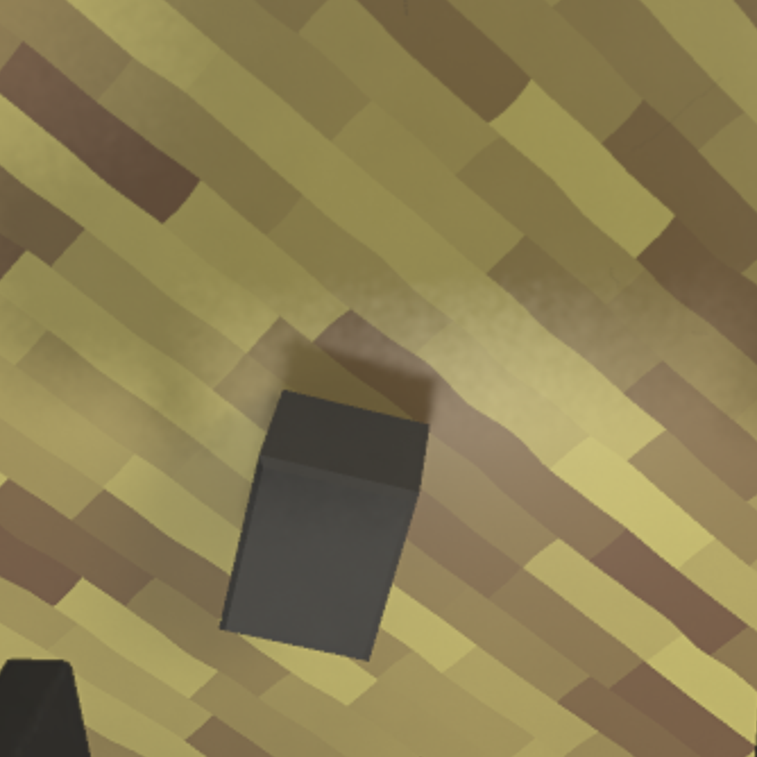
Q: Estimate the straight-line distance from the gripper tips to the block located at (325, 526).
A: roughly 4 cm
